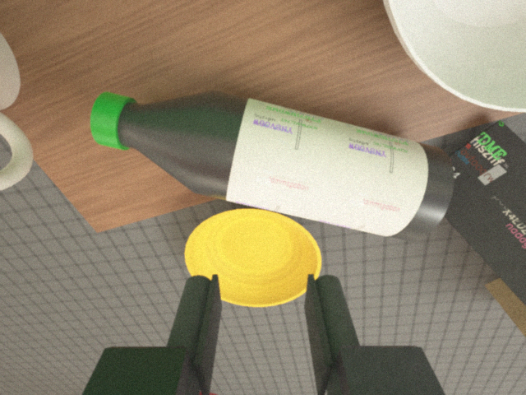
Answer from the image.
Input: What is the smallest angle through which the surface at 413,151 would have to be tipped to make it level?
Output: ~70 deg
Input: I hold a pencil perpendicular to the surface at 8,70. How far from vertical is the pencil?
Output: ~87 deg
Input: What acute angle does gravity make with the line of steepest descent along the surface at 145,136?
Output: ~63 deg
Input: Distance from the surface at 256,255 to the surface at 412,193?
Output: ~0.143 m
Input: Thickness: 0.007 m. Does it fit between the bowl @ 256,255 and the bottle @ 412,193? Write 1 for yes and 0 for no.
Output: 1
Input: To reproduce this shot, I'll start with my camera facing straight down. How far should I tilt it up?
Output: ~33 deg
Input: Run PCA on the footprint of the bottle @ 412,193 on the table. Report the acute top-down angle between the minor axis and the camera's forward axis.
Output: ~13 deg
